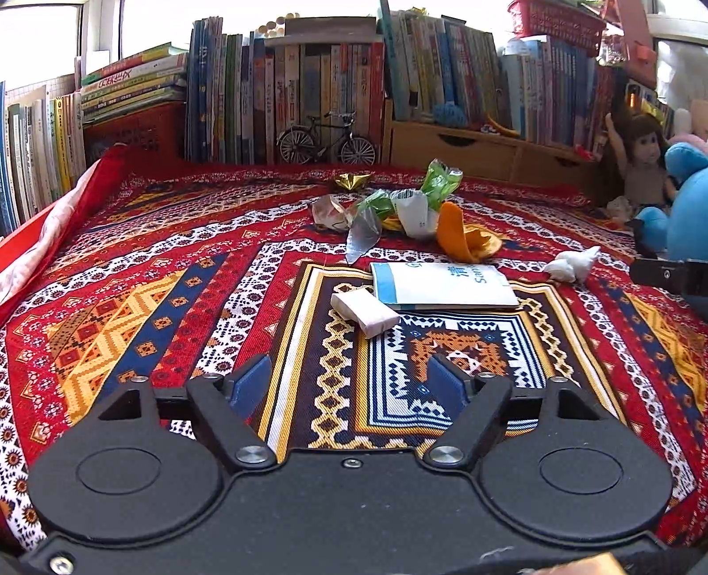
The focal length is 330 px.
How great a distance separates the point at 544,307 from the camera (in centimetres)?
24.2

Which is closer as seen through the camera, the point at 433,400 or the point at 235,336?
the point at 433,400

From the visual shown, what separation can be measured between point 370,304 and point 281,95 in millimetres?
469

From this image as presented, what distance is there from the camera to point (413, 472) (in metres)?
0.054

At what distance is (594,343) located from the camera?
0.669 ft

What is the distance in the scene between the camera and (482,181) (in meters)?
0.534

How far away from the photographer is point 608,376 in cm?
17.5

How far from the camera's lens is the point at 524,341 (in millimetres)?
207

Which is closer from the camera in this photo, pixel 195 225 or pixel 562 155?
pixel 195 225

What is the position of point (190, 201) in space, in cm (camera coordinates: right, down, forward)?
(-22.0, -10.7, 40.5)

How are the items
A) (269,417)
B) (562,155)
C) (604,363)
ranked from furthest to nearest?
(562,155) → (604,363) → (269,417)

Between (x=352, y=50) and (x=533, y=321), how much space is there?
1.662ft

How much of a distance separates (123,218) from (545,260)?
514 mm

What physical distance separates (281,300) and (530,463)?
20.4 centimetres

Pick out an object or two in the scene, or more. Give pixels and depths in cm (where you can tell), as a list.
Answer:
- flat blue-and-white pouch [443,288]: 24.2 cm
- crumpled white-and-green wrapper [421,204]: 30.2 cm
- patterned cloth [133,310]: 21.6 cm
- small folded white packet [365,312]: 21.0 cm
- doll [642,164]
- clear crinkled film [330,212]

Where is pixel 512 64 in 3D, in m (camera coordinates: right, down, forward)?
(0.296, -0.398, 0.466)

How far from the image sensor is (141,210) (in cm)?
37.9

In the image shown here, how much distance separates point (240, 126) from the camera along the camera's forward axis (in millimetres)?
525
